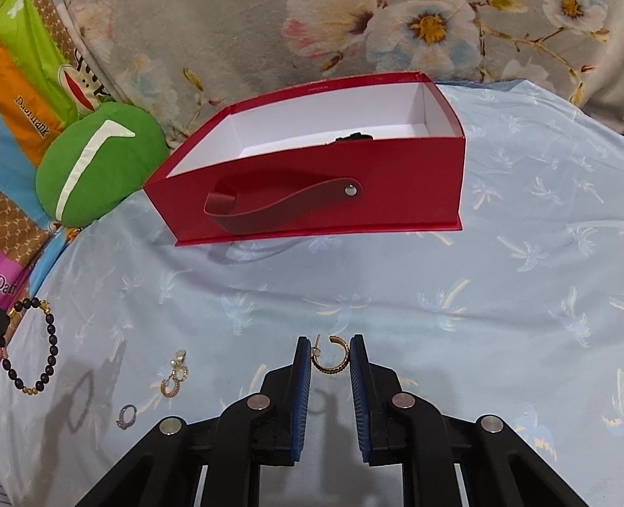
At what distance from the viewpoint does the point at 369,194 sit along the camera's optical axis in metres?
0.242

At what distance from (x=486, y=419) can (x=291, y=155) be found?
0.219 metres

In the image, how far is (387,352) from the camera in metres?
0.175

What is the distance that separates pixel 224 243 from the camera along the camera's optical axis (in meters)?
0.313

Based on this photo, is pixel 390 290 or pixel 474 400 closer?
pixel 474 400

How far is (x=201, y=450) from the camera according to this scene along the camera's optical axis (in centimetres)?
6.1

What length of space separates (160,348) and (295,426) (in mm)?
207

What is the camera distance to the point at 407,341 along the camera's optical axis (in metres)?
0.177

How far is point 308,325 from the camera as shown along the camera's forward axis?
0.675ft

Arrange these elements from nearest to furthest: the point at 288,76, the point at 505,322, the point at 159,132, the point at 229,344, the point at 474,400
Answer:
the point at 474,400 → the point at 505,322 → the point at 229,344 → the point at 288,76 → the point at 159,132

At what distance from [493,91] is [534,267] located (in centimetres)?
40.3

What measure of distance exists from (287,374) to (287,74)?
0.575m

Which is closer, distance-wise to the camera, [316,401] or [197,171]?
[316,401]

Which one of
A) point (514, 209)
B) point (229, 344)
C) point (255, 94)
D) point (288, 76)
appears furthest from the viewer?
point (255, 94)

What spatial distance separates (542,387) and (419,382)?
0.278ft

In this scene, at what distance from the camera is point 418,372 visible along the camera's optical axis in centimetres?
16.0

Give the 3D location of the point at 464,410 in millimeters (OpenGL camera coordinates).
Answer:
(88, -91, -133)

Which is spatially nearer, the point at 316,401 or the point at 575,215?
the point at 316,401

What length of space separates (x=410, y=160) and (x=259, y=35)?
1.444 feet

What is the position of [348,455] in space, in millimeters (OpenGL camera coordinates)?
(19, -114, -134)

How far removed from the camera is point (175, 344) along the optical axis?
0.225m

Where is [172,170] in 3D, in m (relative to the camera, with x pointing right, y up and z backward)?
(-0.179, 0.108, -0.330)

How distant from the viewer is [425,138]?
0.191 m
